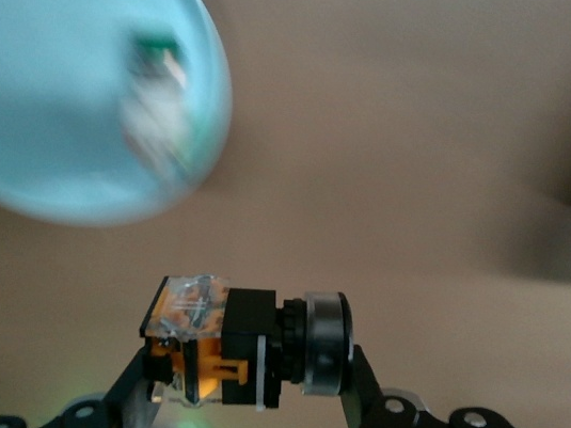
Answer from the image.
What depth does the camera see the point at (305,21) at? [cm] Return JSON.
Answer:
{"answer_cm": 23.3}
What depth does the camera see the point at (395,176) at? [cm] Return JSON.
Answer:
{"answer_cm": 30.9}
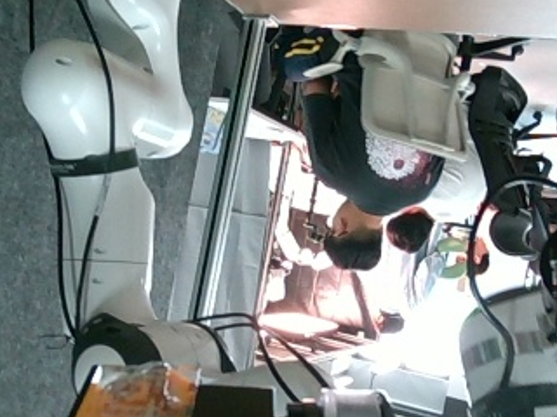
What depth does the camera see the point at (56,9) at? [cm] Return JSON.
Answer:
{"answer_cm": 107.1}
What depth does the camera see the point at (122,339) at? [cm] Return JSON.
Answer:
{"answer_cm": 63.2}
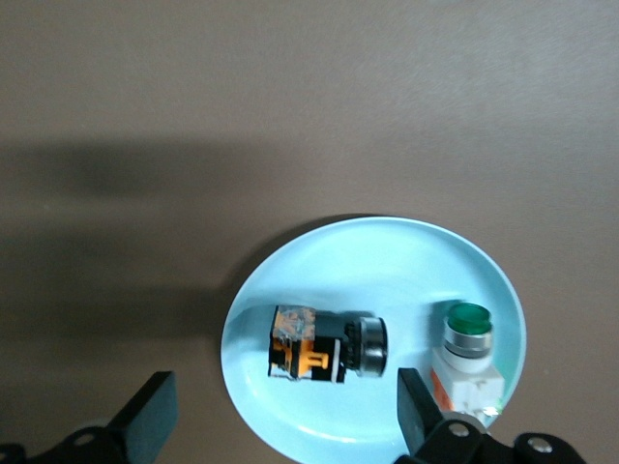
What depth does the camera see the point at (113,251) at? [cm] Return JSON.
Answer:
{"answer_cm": 22.5}
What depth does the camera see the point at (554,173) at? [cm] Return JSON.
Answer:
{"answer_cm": 21.2}
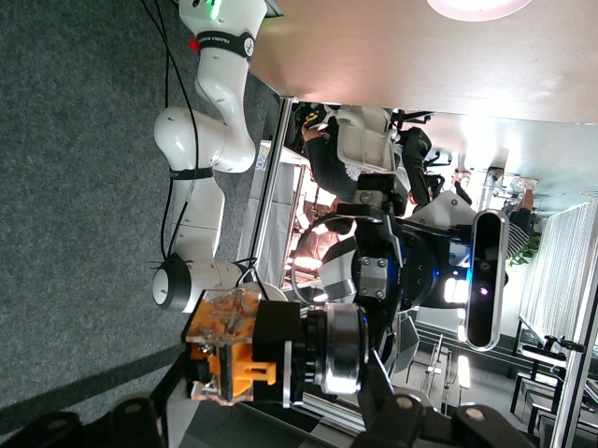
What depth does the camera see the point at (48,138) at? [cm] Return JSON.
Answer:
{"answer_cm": 74.5}
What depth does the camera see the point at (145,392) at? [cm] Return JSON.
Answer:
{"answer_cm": 116.6}
